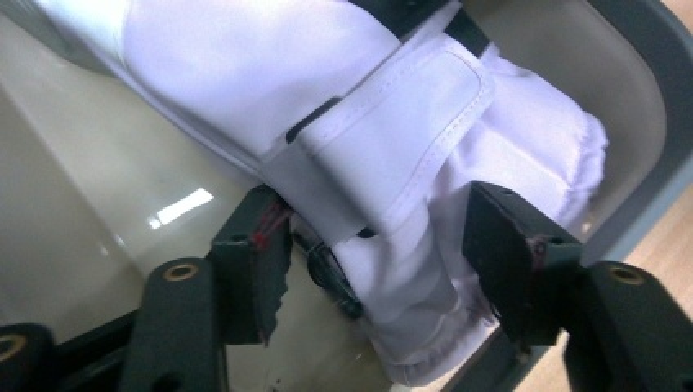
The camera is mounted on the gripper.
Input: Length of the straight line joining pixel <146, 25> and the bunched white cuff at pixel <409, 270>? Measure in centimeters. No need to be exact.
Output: 10cm.
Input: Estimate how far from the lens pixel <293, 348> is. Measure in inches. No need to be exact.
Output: 6in.
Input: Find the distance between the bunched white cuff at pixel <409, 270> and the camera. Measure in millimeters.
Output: 112mm.
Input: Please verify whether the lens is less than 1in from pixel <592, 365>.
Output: Nope.
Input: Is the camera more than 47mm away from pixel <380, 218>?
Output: Yep.
